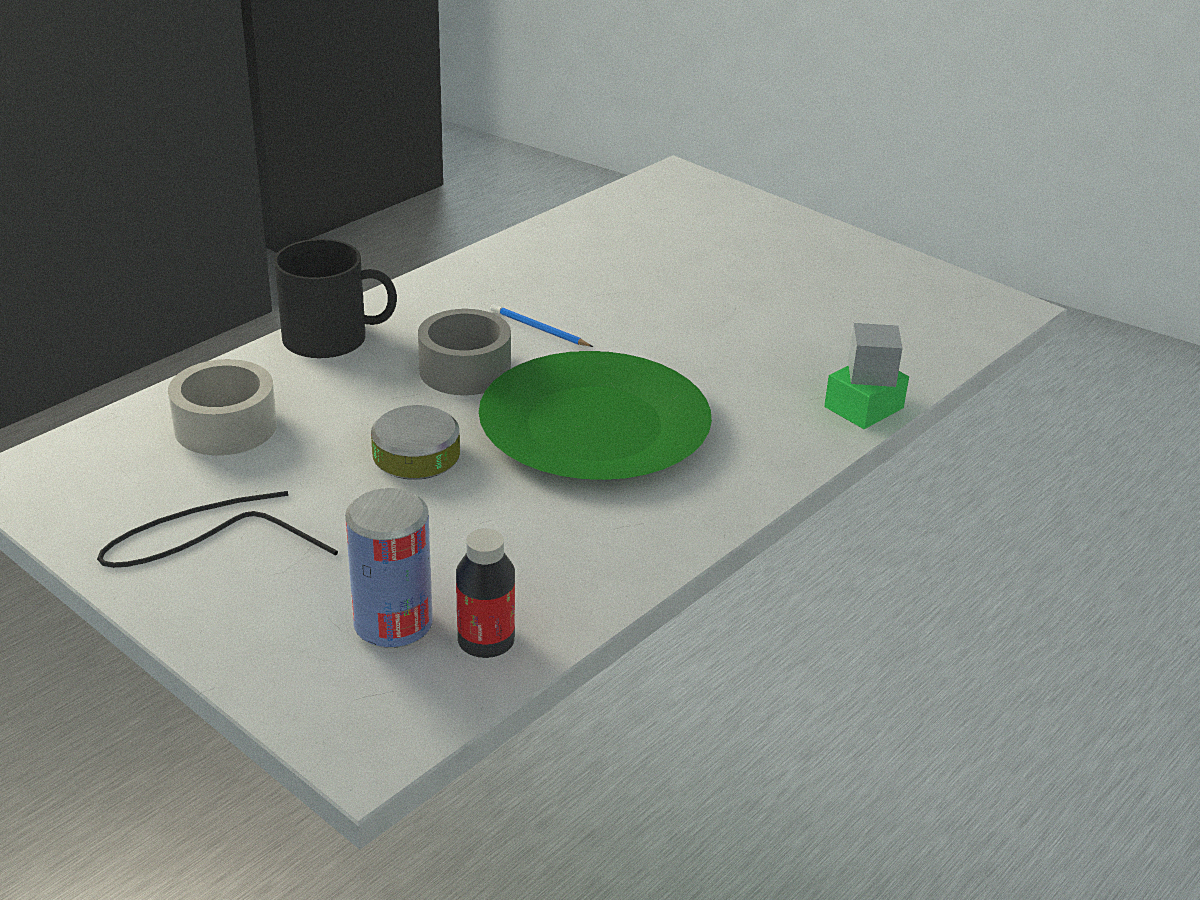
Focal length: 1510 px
**Determine whether the plate located at (595, 415) is positioned farther from the camera than the bottle located at (485, 596). Reply YES or NO.**
YES

**How much distance separates the camera from the surface at (510, 240) (m)? Number only.**
1.86

**From this vantage point, how far off is the can located at (389, 567) (m)? Number only.**
1.19

**Report the depth value at the surface at (465, 382). Measure in m. Number only.**
1.56

**Tell me the distance between the can located at (389, 567) and the plate located at (595, 415). Measure in m. Number only.**
0.40

**Which is farther away in this picture, the surface at (263, 497) or the surface at (694, 650)?**
surface at (694, 650)

**What depth does the camera see the surface at (213, 442) at (m)? Number only.**
1.46

**what's the real distance the surface at (696, 426) to the bottle located at (485, 596)
Measure in m. Number only.**
0.38

